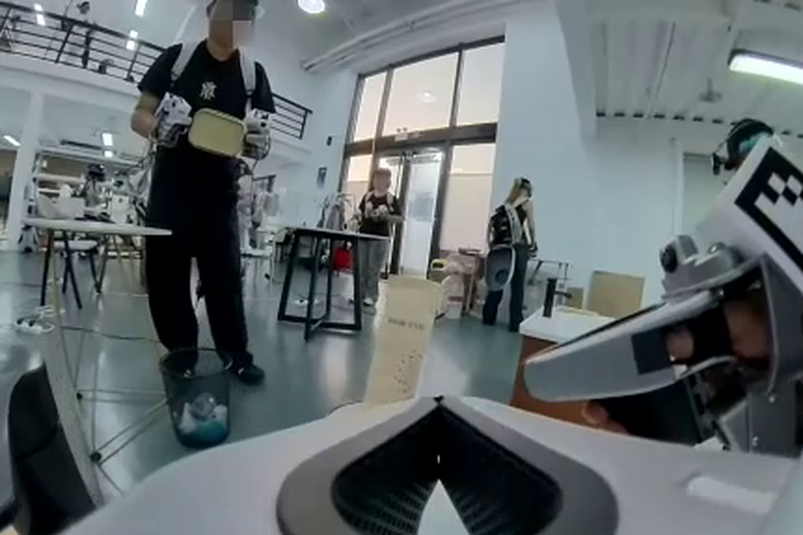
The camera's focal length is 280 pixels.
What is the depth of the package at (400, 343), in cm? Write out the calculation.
True size: about 4.8 cm
Opposite edges: (374, 336), (426, 350)
Size in pixels = sqrt((426 - 374)^2 + (350 - 336)^2) = 54 px
Depth = focal length * true size / size in pixels = 280 * 4.8 / 54 = 24.9 cm
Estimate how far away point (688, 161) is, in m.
2.589
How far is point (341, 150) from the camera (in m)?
5.518
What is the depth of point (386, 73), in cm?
524.7
